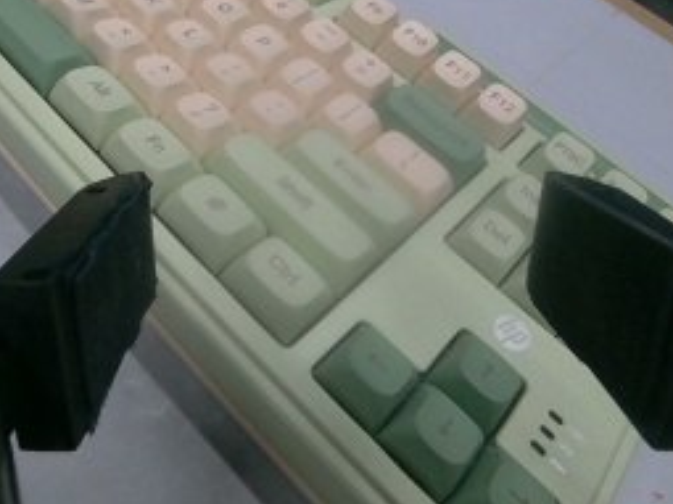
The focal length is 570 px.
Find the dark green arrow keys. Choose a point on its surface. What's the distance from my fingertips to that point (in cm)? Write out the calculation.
Where the fingertips would meet: at (342, 236), depth ≈ 11.2 cm
Dark green arrow keys: at (426, 397), depth ≈ 12.3 cm
Forward = object depth − fingertip depth = 12.3 − 11.2 = 1.1 cm
Right of the fingertips ≈ 1.9 cm
Down from the fingertips ≈ 3.5 cm
Distance = √(forward² + right² + down²) = √(1.1² + 1.9² + 3.5²) = 4.1 cm
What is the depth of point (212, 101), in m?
0.16
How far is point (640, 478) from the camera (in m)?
0.16
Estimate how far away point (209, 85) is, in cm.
16.9
